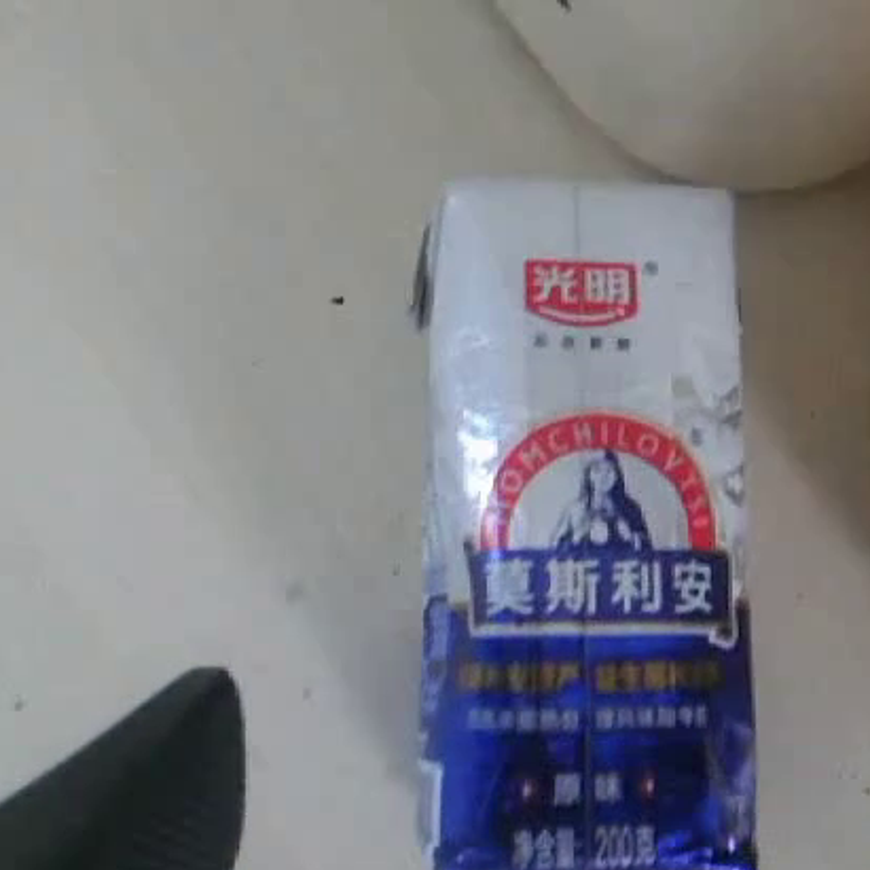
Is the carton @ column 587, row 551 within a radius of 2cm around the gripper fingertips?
No

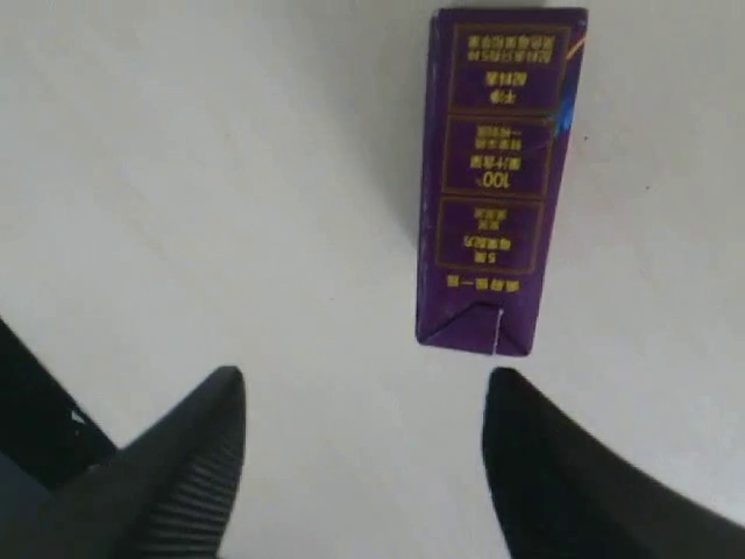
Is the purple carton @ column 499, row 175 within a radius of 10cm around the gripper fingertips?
Yes

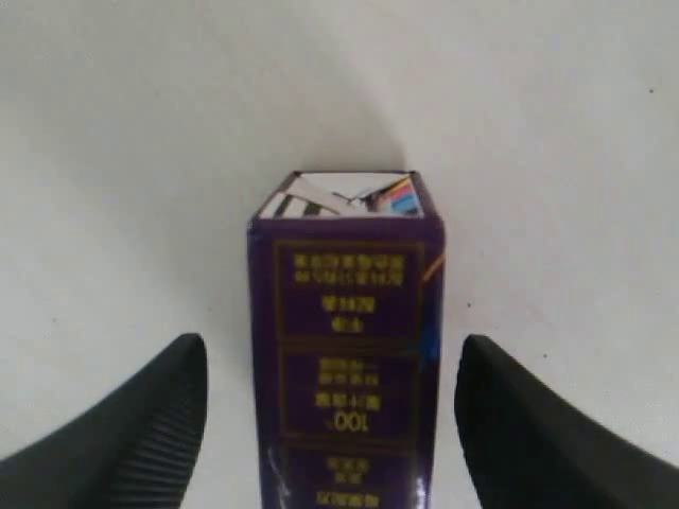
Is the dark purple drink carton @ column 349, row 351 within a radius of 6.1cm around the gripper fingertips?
Yes

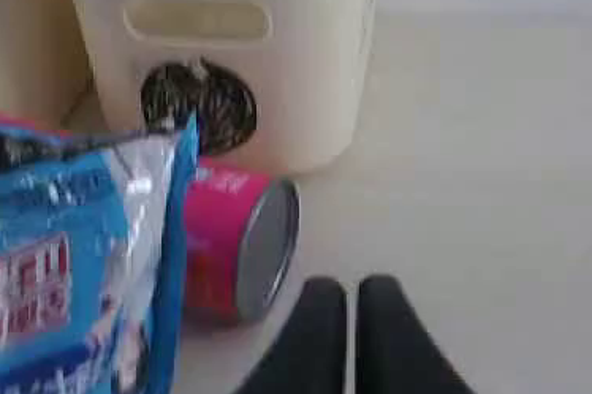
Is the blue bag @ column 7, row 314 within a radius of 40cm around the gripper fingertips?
Yes

